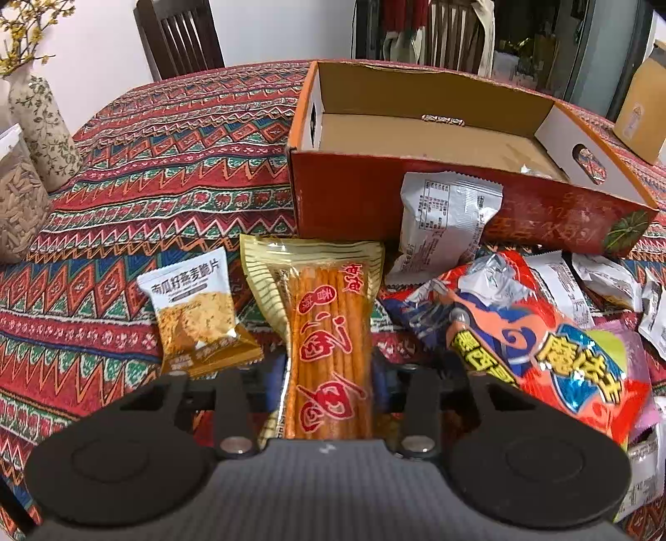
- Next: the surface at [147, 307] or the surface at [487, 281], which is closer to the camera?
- the surface at [487, 281]
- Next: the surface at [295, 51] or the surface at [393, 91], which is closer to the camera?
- the surface at [393, 91]
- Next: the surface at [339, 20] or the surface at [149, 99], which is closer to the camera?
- the surface at [149, 99]
